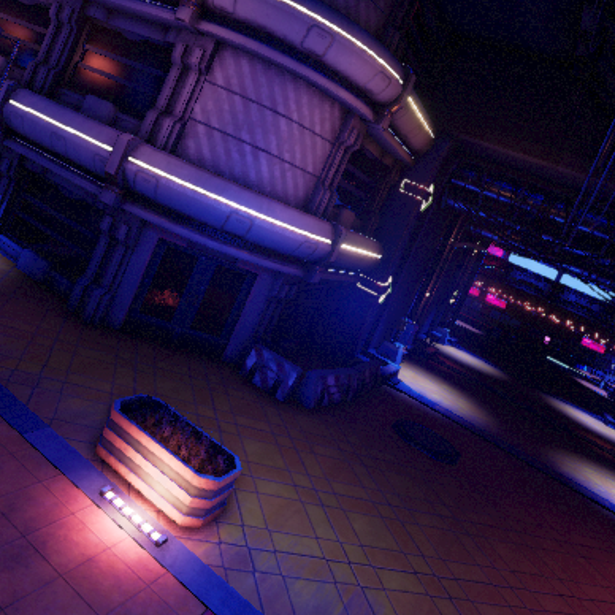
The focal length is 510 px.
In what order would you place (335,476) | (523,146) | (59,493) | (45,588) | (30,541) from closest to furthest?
(45,588) < (30,541) < (59,493) < (335,476) < (523,146)

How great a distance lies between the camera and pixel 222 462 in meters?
8.02

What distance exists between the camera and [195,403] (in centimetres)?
1147

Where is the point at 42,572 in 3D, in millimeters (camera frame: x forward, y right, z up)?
(6200, -2949, -2884)

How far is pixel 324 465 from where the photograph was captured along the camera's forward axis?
37.4ft

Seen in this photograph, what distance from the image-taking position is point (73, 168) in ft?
42.3

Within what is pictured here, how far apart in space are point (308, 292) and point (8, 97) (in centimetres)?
1052

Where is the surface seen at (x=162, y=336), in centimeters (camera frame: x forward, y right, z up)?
(1384, -385, -68)

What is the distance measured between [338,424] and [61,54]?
509 inches

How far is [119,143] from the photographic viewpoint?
11552mm

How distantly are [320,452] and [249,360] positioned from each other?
336 cm

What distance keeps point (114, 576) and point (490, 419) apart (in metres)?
17.3

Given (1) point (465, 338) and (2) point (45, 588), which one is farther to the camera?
(1) point (465, 338)

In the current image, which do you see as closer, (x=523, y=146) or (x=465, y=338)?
(x=523, y=146)

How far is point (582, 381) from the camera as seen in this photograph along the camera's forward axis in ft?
160

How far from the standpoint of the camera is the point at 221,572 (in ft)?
24.1

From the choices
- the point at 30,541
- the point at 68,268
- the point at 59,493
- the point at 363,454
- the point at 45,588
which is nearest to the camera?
the point at 45,588

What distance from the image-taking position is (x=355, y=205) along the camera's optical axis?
17.4m

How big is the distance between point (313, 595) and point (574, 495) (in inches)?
481

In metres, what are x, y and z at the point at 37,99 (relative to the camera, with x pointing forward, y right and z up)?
(13.04, -7.24, 5.63)

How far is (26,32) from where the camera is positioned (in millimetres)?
14940

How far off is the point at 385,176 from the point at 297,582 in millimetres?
13491
